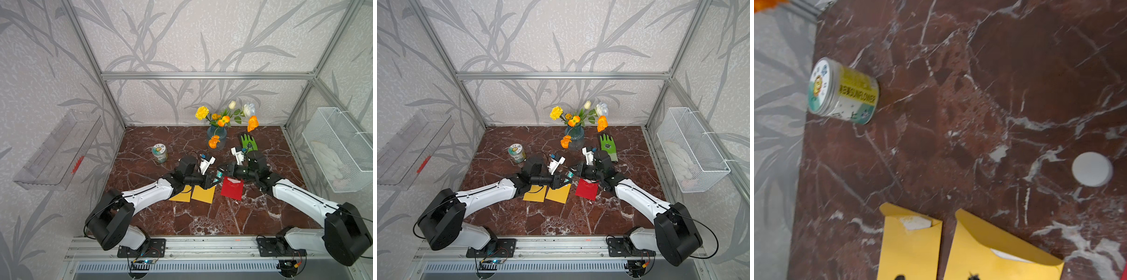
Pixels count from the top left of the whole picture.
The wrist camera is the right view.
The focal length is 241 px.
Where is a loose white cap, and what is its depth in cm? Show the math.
Position in the image: (1092, 168)
Edge pixels: (1092, 152), (1092, 186)
Size in the image = 186 - 152 = 34 px
Real size ~ 2.4 cm
Depth = focal length * real size / size in the image = 241 * 2.4 / 34 = 17.0 cm
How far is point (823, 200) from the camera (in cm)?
50.3
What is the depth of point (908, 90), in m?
0.36
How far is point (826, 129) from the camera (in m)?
0.53
